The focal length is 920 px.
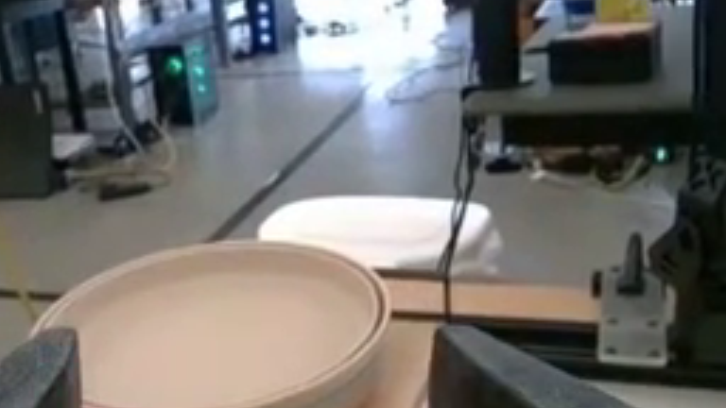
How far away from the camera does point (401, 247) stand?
5.208 feet

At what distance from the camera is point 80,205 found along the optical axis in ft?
11.782

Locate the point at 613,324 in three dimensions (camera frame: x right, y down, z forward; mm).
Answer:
(202, 101, 820)

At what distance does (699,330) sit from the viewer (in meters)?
0.765

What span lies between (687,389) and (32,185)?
3.482m

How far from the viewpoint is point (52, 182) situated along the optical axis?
3.839 metres

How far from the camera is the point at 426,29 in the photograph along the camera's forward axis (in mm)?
4968

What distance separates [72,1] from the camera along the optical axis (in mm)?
4086

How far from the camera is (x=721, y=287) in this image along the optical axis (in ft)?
2.490

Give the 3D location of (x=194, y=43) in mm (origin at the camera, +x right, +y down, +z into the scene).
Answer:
(-871, -818, 4640)

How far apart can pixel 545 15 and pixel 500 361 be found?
1192 mm

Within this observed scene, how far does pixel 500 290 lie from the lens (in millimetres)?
922

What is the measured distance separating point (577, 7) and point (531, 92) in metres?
0.218

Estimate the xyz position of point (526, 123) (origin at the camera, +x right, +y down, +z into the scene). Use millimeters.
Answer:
(177, -91, 1105)

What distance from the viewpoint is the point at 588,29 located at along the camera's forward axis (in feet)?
3.779
